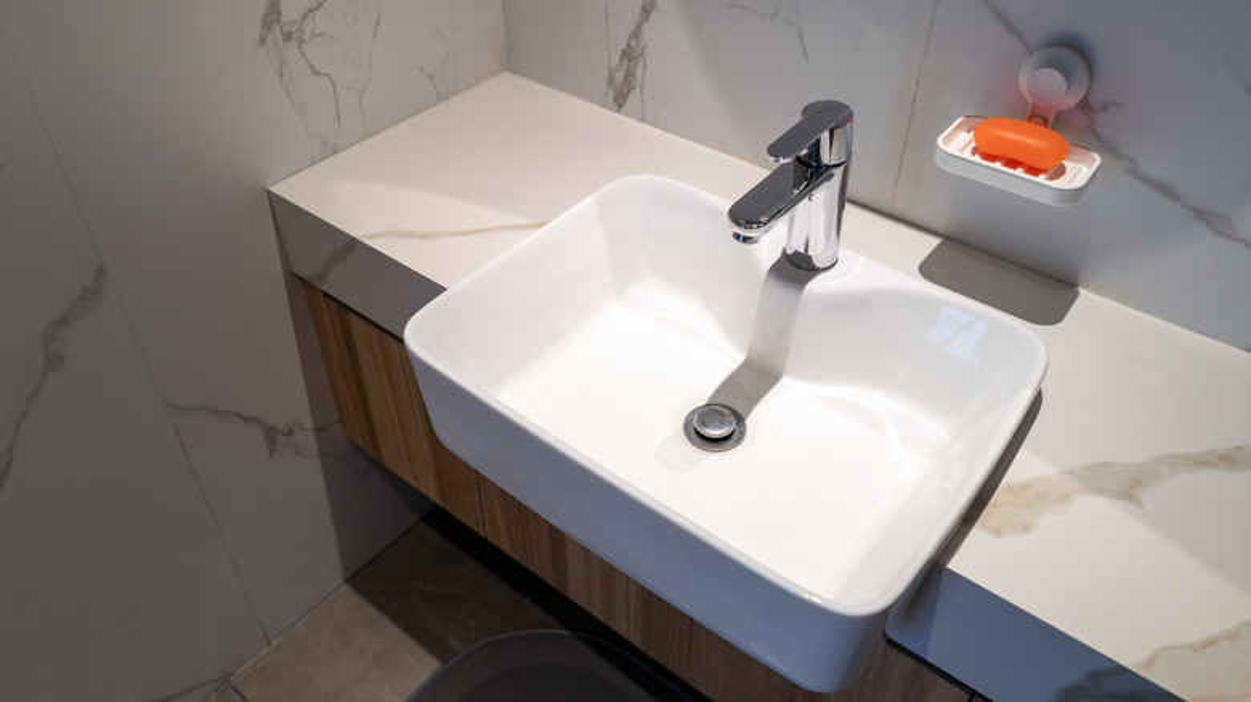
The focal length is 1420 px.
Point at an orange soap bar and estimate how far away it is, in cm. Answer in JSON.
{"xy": [1020, 141], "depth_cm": 109.0}
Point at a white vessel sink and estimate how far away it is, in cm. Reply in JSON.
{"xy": [765, 350], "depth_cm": 122.1}
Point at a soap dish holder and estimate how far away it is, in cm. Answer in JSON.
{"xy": [1014, 172], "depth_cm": 108.7}
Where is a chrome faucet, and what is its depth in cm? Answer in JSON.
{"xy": [802, 188], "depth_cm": 109.4}
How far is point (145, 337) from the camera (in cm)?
130.9
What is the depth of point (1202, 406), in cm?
110.3
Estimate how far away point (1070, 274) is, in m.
1.20
